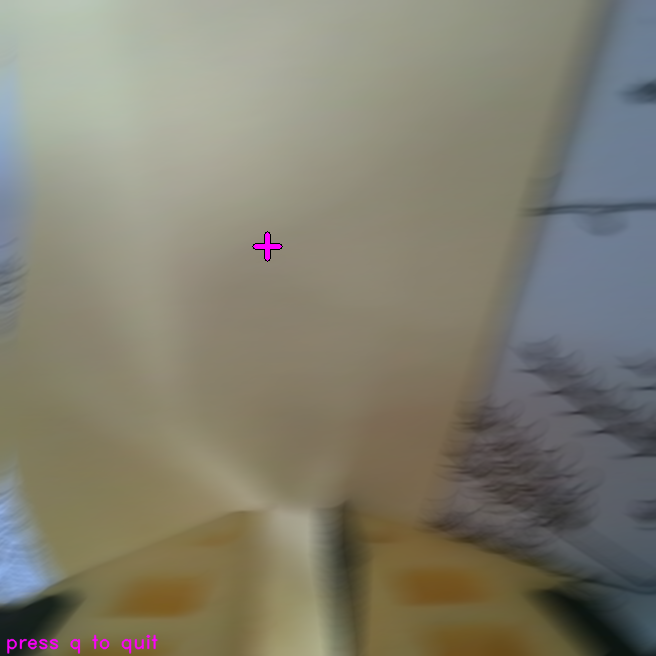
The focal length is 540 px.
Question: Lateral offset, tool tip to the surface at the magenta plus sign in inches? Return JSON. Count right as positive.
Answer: {"right_in": -0.2}

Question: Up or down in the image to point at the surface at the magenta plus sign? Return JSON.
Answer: {"result": "up"}

